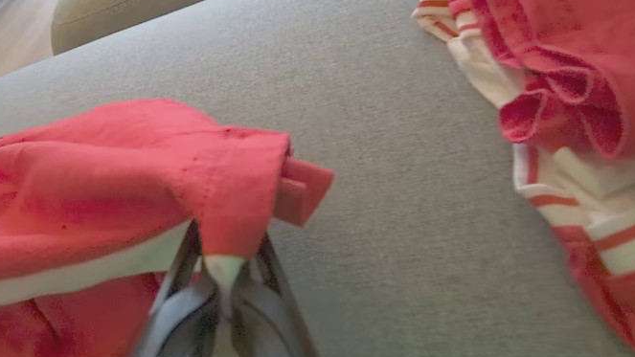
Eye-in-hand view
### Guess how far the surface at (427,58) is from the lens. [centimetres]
About 25.2 cm.

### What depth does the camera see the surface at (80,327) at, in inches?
About 6.9 in.

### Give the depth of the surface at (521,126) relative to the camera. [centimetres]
About 19.7 cm.

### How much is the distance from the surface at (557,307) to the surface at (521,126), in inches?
About 2.6 in.

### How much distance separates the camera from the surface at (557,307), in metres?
About 0.169 m.

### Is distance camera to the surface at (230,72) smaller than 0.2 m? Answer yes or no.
No.

